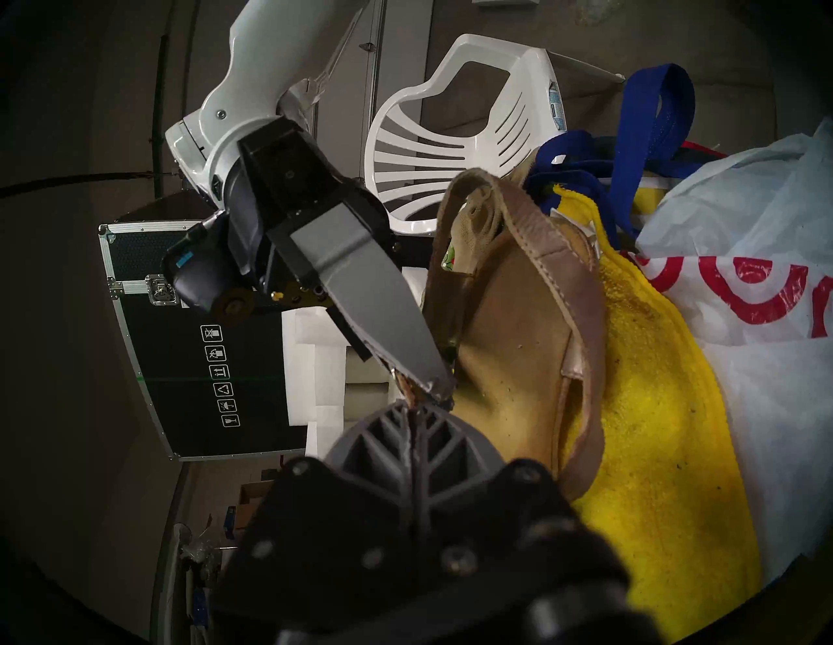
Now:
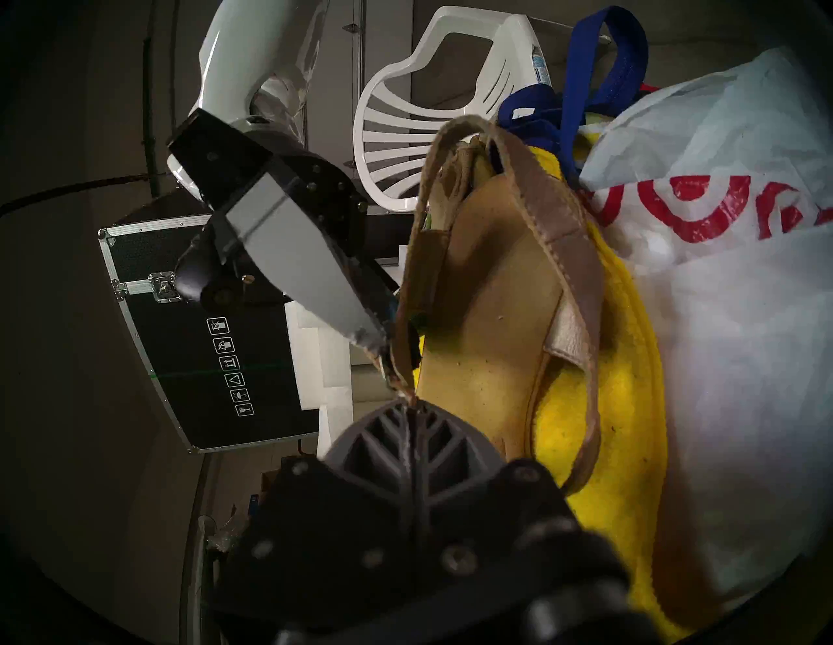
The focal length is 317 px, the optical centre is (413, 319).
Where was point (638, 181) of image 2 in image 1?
[699, 255]
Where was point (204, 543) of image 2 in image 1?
[178, 551]
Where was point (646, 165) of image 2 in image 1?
[707, 239]
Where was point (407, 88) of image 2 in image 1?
[418, 110]
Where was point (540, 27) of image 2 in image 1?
[558, 62]
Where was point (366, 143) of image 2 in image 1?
[377, 163]
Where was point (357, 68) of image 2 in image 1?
[370, 85]
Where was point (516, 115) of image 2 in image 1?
[555, 161]
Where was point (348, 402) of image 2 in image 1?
[338, 421]
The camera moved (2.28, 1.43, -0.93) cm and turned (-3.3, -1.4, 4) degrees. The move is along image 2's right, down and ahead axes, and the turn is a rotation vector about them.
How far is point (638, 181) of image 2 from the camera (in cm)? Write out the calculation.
Same point in image 1: (699, 255)
Lens distortion: too large to triangulate
Depth ≈ 10.8 cm
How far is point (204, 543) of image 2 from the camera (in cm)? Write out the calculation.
Same point in image 1: (178, 551)
Lens distortion: too large to triangulate
Depth ≈ 176.9 cm
